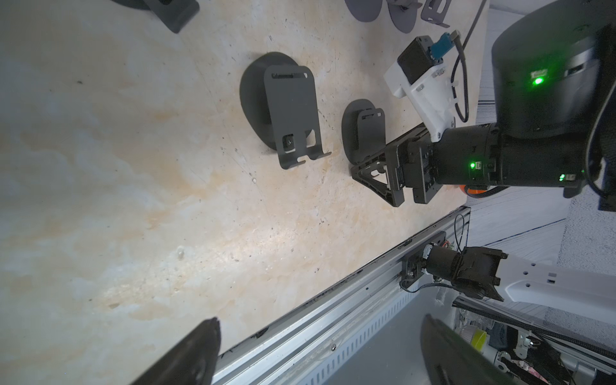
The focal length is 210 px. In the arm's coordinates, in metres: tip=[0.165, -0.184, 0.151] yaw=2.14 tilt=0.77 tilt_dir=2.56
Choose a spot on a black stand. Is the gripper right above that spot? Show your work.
Black stand: at (277, 84)
Going straight down, the gripper lands at: (215, 241)
Offset right in the picture ≈ 0.054 m
Offset up in the picture ≈ 0.129 m
Picture right, in the arm's axes = (cos(yaw), sin(yaw)) = (cos(2.14), sin(2.14)) = (-0.539, 0.842)
Picture up, in the arm's axes = (-sin(yaw), cos(yaw)) = (-0.842, -0.539)
Move = offset right * picture right + offset up * picture up = 0.054 * (-0.539, 0.842) + 0.129 * (-0.842, -0.539) = (-0.138, -0.024) m
Goal = tip + move = (0.165, -0.184) + (-0.138, -0.024) = (0.027, -0.208) m
Distance to move = sqrt((-0.138)^2 + (-0.024)^2) = 0.140 m
Lined up (within 0.02 m)? 0.140 >= 0.02, so no
